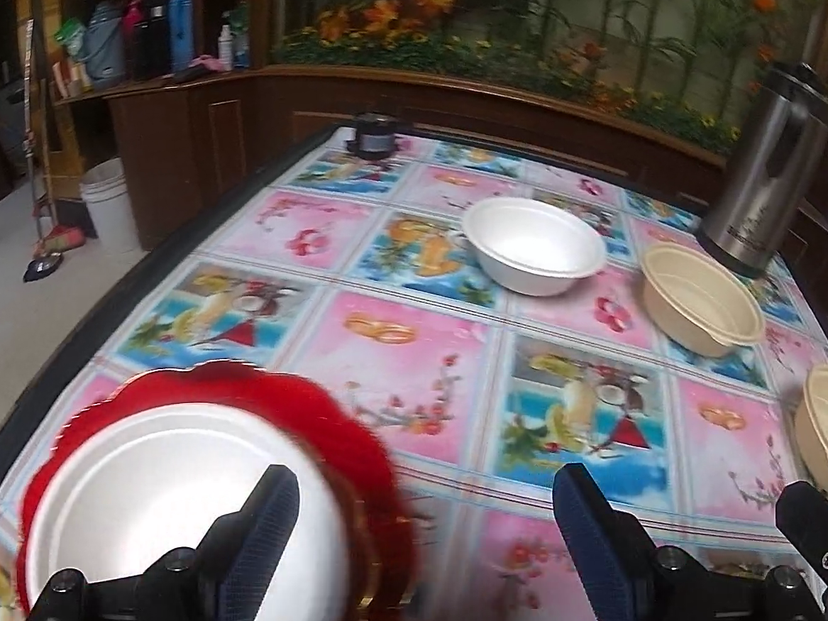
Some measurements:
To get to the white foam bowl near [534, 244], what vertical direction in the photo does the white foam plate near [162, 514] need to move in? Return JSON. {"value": "up"}
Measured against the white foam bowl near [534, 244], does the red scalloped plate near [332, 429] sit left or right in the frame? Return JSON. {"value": "left"}
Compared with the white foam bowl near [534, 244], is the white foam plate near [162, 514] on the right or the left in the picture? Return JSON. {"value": "left"}
